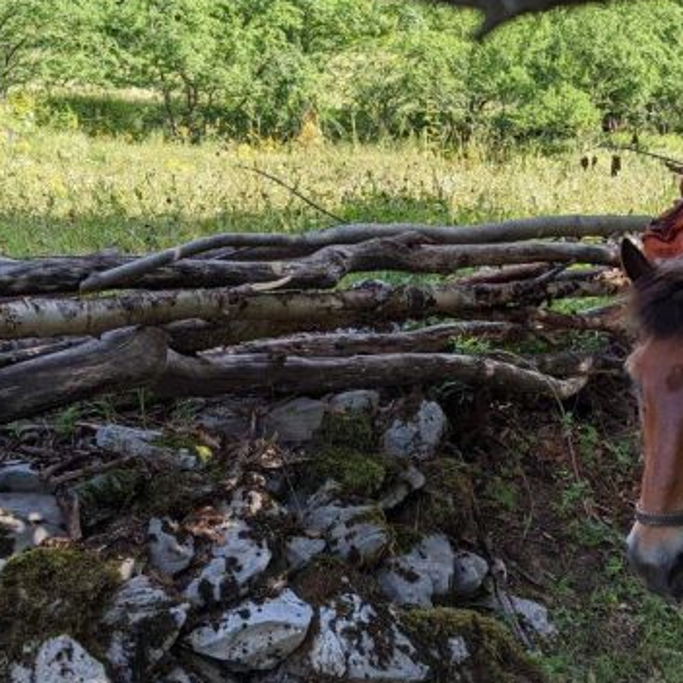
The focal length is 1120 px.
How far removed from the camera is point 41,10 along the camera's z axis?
19970mm

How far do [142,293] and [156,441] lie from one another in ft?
2.02

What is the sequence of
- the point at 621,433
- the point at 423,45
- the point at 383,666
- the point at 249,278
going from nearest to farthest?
the point at 383,666, the point at 249,278, the point at 621,433, the point at 423,45

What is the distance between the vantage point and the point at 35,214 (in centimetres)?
885

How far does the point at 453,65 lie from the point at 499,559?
55.1ft

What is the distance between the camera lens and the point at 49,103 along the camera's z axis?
21974 millimetres

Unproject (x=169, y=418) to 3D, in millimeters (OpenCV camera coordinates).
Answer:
(-731, 328, 4817)

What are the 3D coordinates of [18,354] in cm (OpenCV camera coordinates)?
(-126, 5, 443)

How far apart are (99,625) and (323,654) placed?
78 cm

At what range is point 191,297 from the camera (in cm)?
428

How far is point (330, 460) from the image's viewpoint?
15.0ft

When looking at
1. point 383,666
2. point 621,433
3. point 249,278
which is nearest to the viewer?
point 383,666

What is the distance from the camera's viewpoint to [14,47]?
20.6 metres

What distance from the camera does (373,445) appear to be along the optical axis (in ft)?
15.8

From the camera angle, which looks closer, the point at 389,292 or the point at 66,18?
the point at 389,292

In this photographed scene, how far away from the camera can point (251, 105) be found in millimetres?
22087

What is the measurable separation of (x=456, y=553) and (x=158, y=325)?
1.57 m

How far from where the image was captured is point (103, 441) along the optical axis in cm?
445

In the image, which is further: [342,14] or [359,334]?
[342,14]

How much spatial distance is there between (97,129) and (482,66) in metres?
7.33

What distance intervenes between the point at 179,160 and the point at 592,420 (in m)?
8.36

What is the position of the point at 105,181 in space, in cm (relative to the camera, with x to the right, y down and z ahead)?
(-216, -147, 1039)

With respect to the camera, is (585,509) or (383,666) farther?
(585,509)
